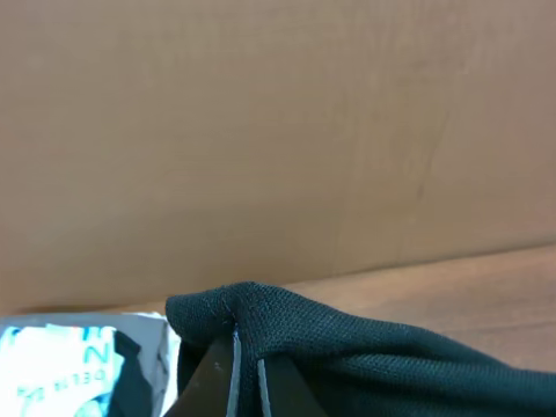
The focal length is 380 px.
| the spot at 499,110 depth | 597 mm |
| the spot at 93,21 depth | 375 mm |
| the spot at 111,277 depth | 666 mm |
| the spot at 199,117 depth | 482 mm |
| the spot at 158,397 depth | 571 mm |
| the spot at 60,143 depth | 461 mm |
